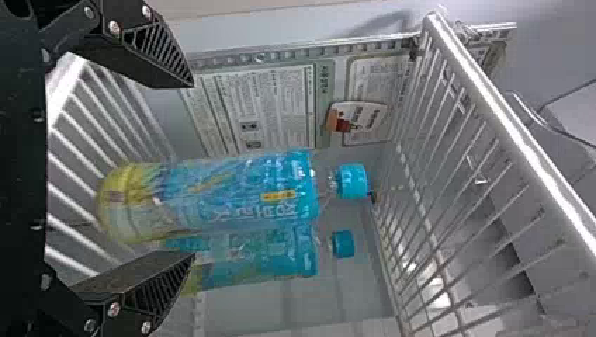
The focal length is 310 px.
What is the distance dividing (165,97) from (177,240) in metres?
0.15

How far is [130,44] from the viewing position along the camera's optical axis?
12.3 centimetres

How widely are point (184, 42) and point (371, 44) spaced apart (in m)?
0.17

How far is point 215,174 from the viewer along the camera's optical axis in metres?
0.23

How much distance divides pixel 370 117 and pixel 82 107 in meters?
0.28

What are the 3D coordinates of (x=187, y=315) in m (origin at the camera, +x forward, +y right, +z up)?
(0.379, -0.144, -0.186)

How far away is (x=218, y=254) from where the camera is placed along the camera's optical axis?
31.2 cm

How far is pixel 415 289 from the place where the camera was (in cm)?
38.0

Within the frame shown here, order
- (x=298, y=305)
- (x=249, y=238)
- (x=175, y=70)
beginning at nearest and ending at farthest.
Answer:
(x=175, y=70)
(x=249, y=238)
(x=298, y=305)

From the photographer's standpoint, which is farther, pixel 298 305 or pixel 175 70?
pixel 298 305

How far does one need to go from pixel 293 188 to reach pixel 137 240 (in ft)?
0.42

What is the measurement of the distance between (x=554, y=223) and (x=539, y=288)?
0.36 m

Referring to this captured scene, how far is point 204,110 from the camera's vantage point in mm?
341

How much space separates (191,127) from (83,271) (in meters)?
0.19

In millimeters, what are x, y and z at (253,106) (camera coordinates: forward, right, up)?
(343, -55, 69)

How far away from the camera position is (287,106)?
0.35 m

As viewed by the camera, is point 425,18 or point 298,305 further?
point 298,305

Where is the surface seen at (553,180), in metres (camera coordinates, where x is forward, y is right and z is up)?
(0.152, 0.126, -0.007)

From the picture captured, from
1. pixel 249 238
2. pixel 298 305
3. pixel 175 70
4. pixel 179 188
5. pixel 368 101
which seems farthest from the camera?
pixel 298 305

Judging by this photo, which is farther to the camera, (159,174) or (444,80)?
(444,80)

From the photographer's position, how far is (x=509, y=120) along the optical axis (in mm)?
177

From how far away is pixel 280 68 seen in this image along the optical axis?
30.7 cm

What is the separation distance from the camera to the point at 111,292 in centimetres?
11.5
